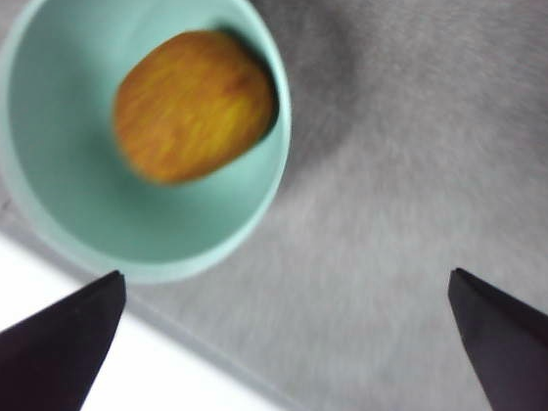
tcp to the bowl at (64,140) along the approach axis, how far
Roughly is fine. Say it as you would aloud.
nine centimetres
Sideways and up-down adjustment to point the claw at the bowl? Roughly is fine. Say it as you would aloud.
left ten centimetres and up two centimetres
